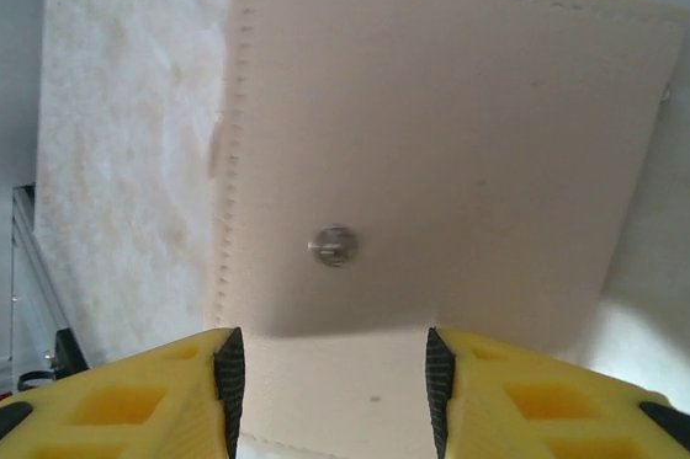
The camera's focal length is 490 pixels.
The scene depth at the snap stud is 9.1 cm.
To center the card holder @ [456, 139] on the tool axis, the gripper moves 2.1 cm right and 3.9 cm up.
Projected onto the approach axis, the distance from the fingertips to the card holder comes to 1.2 cm.
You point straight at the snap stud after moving 0.1 cm left and 2.0 cm up.
